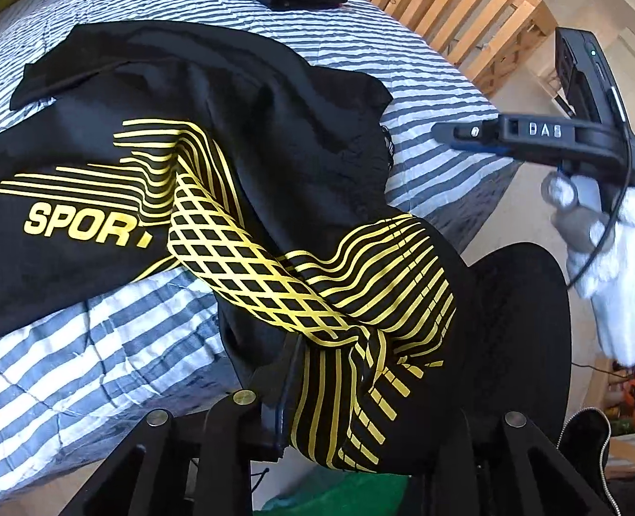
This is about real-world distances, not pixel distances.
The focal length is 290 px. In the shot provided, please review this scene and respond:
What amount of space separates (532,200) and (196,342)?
1996 millimetres

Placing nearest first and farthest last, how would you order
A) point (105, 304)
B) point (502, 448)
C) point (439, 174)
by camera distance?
1. point (502, 448)
2. point (105, 304)
3. point (439, 174)

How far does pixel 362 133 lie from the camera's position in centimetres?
27.9

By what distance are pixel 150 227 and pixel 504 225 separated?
1.534 metres

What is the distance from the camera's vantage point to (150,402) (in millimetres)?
153

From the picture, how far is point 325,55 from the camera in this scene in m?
0.363

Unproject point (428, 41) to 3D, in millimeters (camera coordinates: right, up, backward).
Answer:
(264, 540, -543)

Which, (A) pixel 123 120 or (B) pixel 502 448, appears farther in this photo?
(A) pixel 123 120

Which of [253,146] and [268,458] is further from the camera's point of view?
[253,146]

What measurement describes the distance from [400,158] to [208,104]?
0.209 m

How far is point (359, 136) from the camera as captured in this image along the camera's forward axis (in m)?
0.277

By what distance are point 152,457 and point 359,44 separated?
568mm

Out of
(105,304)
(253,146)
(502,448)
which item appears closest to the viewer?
(502,448)

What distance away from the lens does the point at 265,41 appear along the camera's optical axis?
0.317m

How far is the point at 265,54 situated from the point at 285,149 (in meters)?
0.181

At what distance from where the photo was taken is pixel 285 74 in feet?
0.970

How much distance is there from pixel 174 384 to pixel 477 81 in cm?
76.0

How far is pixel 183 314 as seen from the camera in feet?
0.593

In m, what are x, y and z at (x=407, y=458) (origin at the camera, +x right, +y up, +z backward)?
(0.024, -0.054, -0.063)

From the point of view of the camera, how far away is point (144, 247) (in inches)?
7.43

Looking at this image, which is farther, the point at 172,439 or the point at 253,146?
the point at 253,146

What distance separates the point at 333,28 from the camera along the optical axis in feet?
1.372

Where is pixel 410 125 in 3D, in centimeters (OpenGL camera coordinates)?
(11.9, 17.5, -34.3)
